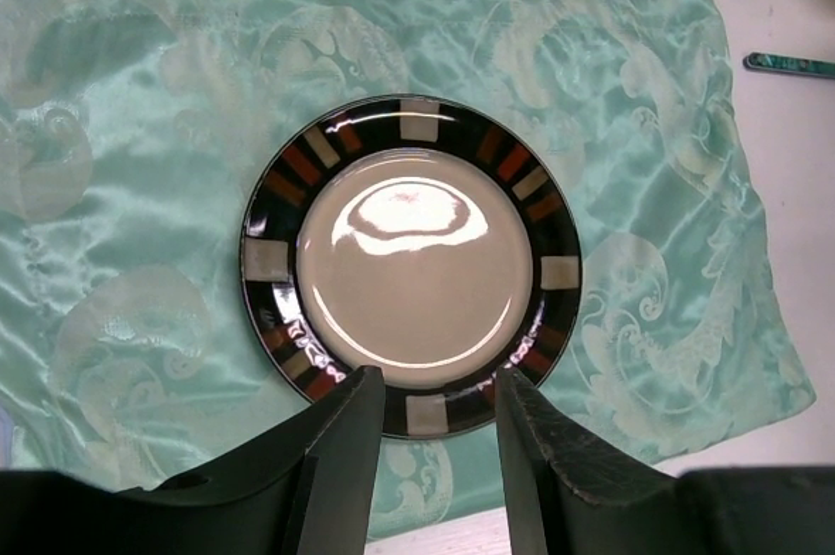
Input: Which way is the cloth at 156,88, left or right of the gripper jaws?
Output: left
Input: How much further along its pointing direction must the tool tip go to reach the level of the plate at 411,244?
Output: 190 millimetres
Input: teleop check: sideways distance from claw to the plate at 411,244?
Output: left by 24 millimetres
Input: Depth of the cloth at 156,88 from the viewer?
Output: 338 millimetres
